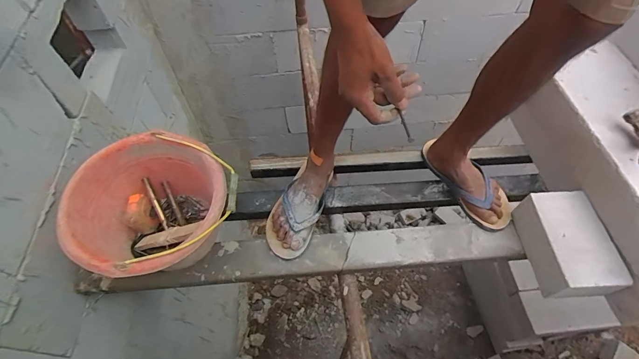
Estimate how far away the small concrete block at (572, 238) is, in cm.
72.8
